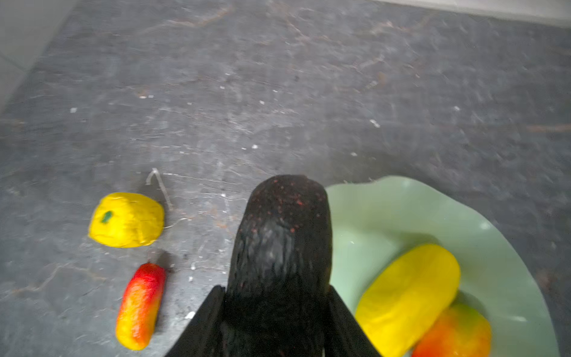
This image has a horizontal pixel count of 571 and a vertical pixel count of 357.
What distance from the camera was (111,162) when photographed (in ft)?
0.987

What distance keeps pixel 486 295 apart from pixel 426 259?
5.8 cm

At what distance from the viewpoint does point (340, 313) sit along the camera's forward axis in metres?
0.075

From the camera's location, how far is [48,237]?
279 millimetres

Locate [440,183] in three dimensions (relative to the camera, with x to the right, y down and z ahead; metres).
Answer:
(0.193, 0.005, 0.266)

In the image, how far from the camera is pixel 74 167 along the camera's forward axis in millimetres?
303

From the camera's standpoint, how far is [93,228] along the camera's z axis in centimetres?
21.7

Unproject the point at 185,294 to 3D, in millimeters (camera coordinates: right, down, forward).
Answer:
(-126, 135, 250)

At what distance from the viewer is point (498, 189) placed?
26.1 centimetres

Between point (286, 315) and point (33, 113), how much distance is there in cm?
54.3

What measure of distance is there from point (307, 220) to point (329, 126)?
236 millimetres

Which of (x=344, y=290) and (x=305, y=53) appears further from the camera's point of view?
(x=305, y=53)

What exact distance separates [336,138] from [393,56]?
154mm

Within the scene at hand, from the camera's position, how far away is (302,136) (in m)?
0.291

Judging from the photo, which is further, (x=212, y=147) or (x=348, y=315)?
(x=212, y=147)

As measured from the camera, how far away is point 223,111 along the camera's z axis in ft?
1.015

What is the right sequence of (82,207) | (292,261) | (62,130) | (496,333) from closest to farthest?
(292,261) < (496,333) < (82,207) < (62,130)

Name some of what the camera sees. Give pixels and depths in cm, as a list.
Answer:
- black oval fake fruit (284,236): 7.3 cm
